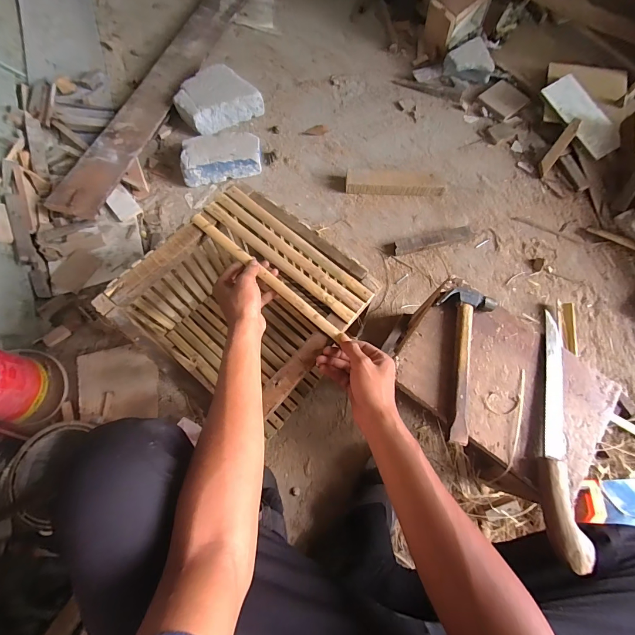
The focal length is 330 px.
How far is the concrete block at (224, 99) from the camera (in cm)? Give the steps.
Edge pixels: (180, 117), (256, 88)
Physical size ~ 23.7 cm
Size in the image = sqrt((256 - 180)**2 + (117 - 88)**2) = 81 px
Depth = focal length * physical size / size in the image = 330 * 23.7 / 81 = 96.6 cm
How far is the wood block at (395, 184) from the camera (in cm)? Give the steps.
Edge pixels: (345, 182), (444, 185)
Physical size ~ 26.9 cm
Size in the image = sqrt((444 - 345)**2 + (185 - 182)**2) = 99 px
Depth = focal length * physical size / size in the image = 330 * 26.9 / 99 = 89.7 cm
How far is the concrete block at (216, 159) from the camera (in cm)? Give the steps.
Edge pixels: (180, 164), (261, 151)
Physical size ~ 22.2 cm
Size in the image = sqrt((261 - 180)**2 + (164 - 151)**2) = 82 px
Depth = focal length * physical size / size in the image = 330 * 22.2 / 82 = 89.3 cm
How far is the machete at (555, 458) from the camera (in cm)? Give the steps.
Edge pixels: (543, 310), (584, 575)
Physical size ~ 40.1 cm
Size in the image = sqrt((584 - 543)**2 + (575 - 310)**2) = 268 px
Depth = focal length * physical size / size in the image = 330 * 40.1 / 268 = 49.4 cm
